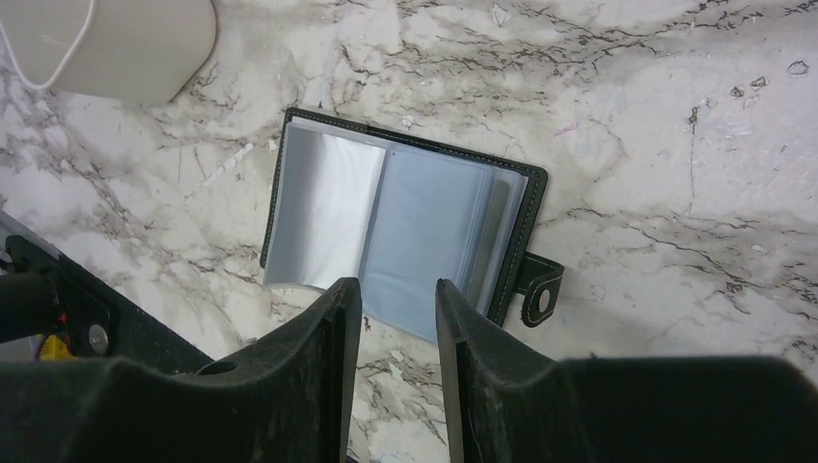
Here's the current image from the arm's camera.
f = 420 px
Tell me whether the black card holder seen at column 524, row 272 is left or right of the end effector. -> right
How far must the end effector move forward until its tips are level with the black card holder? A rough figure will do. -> ~37 mm
